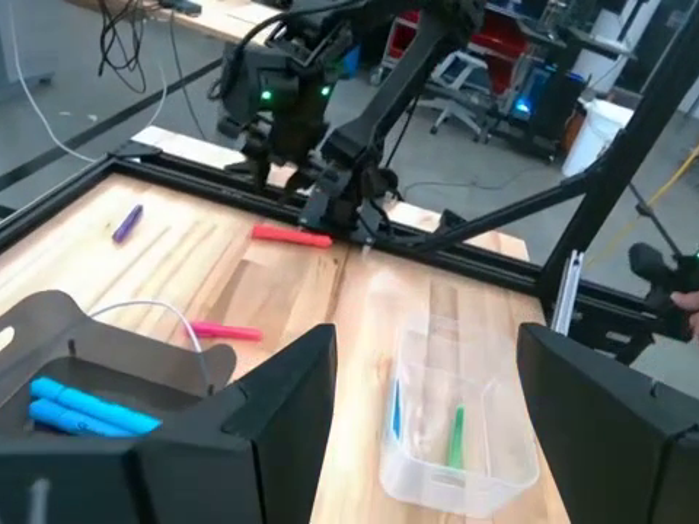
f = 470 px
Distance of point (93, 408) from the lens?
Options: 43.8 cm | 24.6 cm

43.8 cm

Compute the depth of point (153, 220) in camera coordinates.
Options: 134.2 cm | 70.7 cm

70.7 cm

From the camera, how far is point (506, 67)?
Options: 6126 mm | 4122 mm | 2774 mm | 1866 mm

4122 mm

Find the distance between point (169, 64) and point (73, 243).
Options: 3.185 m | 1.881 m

3.185 m

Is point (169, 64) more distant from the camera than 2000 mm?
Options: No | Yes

Yes

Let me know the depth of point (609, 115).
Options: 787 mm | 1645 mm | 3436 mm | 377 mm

3436 mm

